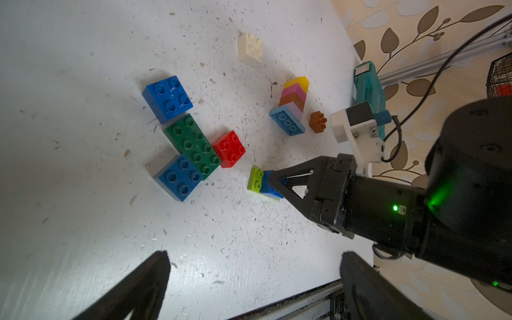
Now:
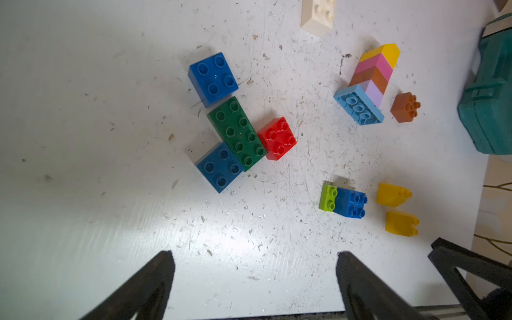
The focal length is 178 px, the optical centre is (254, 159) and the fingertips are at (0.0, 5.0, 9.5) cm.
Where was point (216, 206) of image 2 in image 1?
[177, 217]
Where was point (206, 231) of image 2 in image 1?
[169, 244]
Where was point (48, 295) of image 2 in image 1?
out of view
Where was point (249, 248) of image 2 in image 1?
[213, 253]
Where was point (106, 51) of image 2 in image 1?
[49, 67]
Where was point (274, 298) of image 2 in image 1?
[239, 297]
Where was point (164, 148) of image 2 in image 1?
[119, 164]
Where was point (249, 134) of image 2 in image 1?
[205, 146]
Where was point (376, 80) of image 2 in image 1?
[296, 102]
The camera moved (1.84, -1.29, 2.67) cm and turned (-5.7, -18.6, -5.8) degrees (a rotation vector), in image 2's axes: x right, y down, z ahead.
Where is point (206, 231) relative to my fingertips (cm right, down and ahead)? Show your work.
Same point in image 1: (169, 244)
Lens distortion: small
Corrected for the turn = (169, 244) rotated by (5.7, 18.6, 5.8) degrees = (228, 211)
Parallax in x = 228 − 206 = 22 px
Pixels from centre = 228 − 254 = -26 px
Depth = (focal length × move right − pixels from centre × move ahead) ÷ parallax = (178 × 1.84 − (-26) × 2.67) ÷ 22 = (327.52 − (-69.42)) ÷ 22 = 396.94 ÷ 22 = 18.0 cm
Right of the camera ≈ -4.9 cm
Down from the camera ≈ 6.8 cm
From the fingertips = (right, down, depth) − fingertips = (-4.9, 6.8, 18.0) − (0.0, 5.0, 9.5) = (-4.9, 1.8, 8.5) cm
Would the fingertips close on that exact spot? no
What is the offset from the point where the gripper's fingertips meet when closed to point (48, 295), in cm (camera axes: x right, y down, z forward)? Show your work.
Same point in image 1: out of view, so can't triangulate
Depth by eye ≈ 12.9 cm
Right of the camera ≈ -15.0 cm
Down from the camera ≈ 9.2 cm
From the fingertips = (right, down, depth) − fingertips = (-15.0, 9.2, 12.9) − (0.0, 5.0, 9.5) = (-15.0, 4.2, 3.4) cm
Would the fingertips close on that exact spot? no
